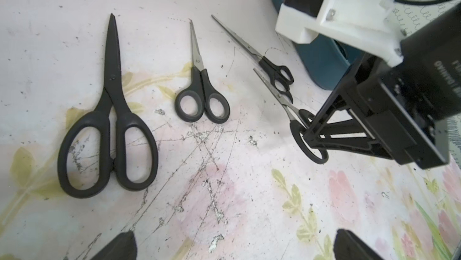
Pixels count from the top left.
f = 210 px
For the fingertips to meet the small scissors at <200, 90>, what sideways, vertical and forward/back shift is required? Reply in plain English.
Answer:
39mm to the left, 12mm up and 166mm forward, relative to the hand.
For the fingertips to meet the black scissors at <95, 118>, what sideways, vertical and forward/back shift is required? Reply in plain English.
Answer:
117mm to the left, 11mm up and 98mm forward, relative to the hand.
